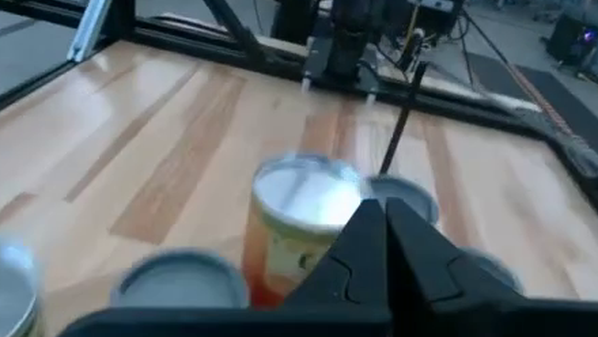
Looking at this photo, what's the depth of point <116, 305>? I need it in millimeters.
About 218 mm.

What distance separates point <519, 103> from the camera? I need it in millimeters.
About 803 mm.

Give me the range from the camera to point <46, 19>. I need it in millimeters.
About 725 mm.

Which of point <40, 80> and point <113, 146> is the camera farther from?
Point <40, 80>.

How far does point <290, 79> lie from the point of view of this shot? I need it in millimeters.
About 719 mm.

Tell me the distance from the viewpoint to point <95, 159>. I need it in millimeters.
About 464 mm.

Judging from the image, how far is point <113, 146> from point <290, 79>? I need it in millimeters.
About 321 mm.

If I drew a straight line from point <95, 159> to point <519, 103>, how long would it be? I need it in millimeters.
About 723 mm.

